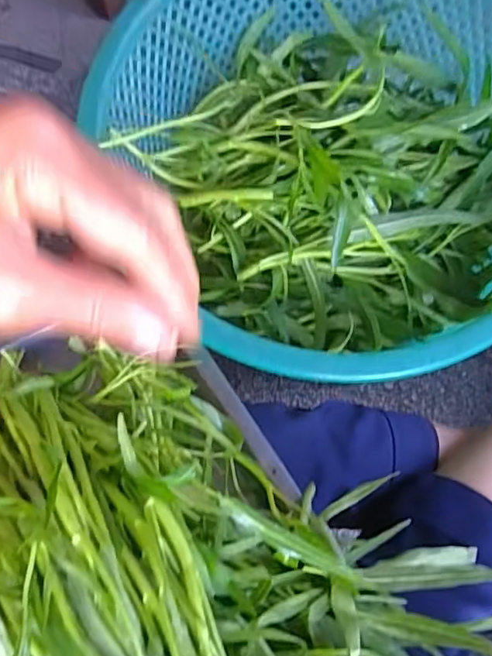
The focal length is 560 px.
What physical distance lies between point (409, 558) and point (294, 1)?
446mm

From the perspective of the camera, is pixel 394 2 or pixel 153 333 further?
pixel 394 2

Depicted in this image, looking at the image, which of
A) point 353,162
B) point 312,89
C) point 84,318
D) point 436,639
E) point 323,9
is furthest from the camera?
point 323,9

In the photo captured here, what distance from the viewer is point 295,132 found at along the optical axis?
42.6cm

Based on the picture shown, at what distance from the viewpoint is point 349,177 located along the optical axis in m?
0.416

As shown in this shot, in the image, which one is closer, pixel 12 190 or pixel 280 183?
pixel 12 190

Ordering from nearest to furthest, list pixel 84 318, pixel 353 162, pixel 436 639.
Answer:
pixel 84 318, pixel 436 639, pixel 353 162

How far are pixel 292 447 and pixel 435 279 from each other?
16.3cm

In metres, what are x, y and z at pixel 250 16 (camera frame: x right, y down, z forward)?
(0.007, -0.246, 0.507)

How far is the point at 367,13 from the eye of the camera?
1.668 ft

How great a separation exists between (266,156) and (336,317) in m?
0.125

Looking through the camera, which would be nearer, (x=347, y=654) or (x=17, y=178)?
(x=17, y=178)

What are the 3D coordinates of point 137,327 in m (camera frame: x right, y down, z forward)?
(-0.039, 0.001, 0.214)

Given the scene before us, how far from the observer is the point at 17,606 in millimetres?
241

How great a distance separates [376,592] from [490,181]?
1.091ft

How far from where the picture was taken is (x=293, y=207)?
417 mm

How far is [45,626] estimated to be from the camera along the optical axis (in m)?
0.211

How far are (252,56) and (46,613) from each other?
0.431 m

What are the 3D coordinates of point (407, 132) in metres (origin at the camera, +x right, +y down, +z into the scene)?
(0.121, -0.140, 0.433)

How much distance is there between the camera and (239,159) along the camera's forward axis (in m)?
0.438

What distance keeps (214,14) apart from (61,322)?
376mm

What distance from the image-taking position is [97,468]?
0.266 metres

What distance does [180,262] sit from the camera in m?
0.218
